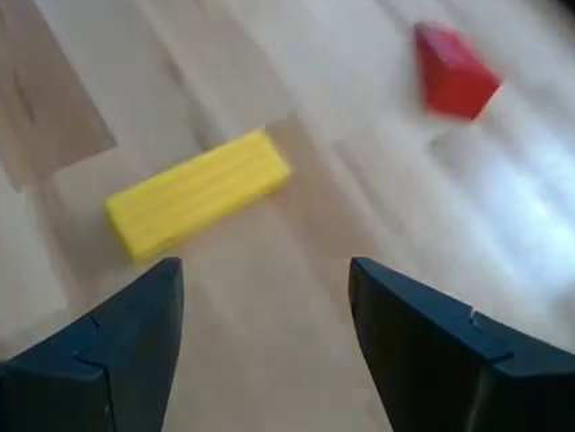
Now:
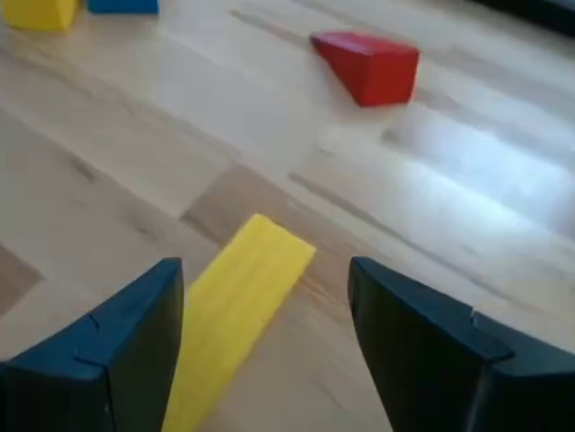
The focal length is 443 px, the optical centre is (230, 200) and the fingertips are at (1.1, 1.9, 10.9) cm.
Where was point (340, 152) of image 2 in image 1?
[386, 141]
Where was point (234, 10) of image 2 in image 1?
out of view
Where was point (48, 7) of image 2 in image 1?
out of view
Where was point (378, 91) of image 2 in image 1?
[446, 101]
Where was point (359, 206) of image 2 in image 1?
[378, 192]
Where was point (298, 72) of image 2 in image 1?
[387, 54]
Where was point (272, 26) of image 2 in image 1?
[387, 1]
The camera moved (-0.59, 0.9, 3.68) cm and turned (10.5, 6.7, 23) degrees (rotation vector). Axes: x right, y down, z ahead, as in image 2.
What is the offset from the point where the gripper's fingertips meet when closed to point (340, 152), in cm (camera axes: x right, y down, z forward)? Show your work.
Match in image 1: (386, 141)
Lens distortion: small
Without the rotation = (386, 141) rotated by (-10.5, -6.7, -23) degrees = (311, 178)
Disparity in x = 311 - 340 = -29 px
Pixels from centre = 311 - 230 = 81 px
Depth = (focal length * move right - pixels from centre * move ahead) / disparity = (443 * (-0.59) - 81 * 3.68) / (-29) = (-261.37 - 298.08) / (-29) = -559.45 / (-29) = 19.3 cm
Right of the camera = (x - centre x) * depth / focal length = (340 - 230) * 19.3 / 443 = 4.8 cm
Down from the camera = (y - centre y) * depth / focal length = (152 - 200) * 19.3 / 443 = -2.1 cm
From the fingertips = (right, down, depth) - fingertips = (4.8, -2.1, 19.3) - (1.1, 1.9, 10.9) = (3.7, -4.0, 8.4) cm
If I closed now, would that point be between the fingertips? no
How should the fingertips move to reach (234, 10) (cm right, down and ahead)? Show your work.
Match in image 1: out of view, so can't triangulate
Depth by eye ≈ 25.9 cm
Right of the camera = (x - centre x) * depth / focal length = (234 - 230) * 25.9 / 443 = 0.2 cm
Down from the camera = (y - centre y) * depth / focal length = (10 - 200) * 25.9 / 443 = -11.1 cm
From the fingertips = (right, down, depth) - fingertips = (0.2, -11.1, 25.9) - (1.1, 1.9, 10.9) = (-0.9, -13.0, 15.0) cm
If I closed now, would that point be between the fingertips? no
